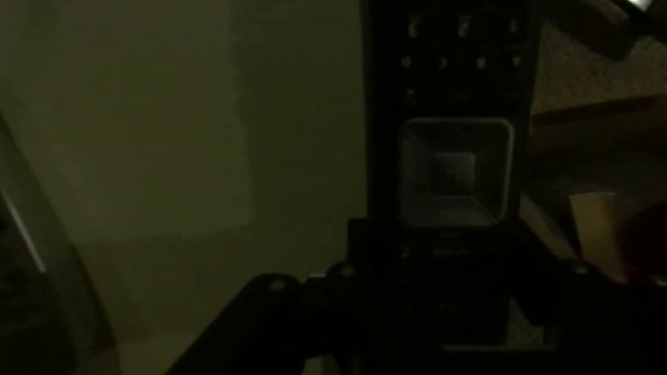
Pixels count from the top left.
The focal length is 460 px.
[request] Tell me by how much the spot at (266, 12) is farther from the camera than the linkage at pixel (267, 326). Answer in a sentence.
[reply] From the camera, the spot at (266, 12) is more distant than the linkage at pixel (267, 326) by 1.5 inches.
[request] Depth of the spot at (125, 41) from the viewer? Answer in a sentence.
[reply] The spot at (125, 41) appears at a camera distance of 5.6 inches.
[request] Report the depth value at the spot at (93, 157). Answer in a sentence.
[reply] The z-distance from the camera to the spot at (93, 157) is 6.1 inches.
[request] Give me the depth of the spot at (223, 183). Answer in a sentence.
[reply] The estimated depth of the spot at (223, 183) from the camera is 6.2 inches.
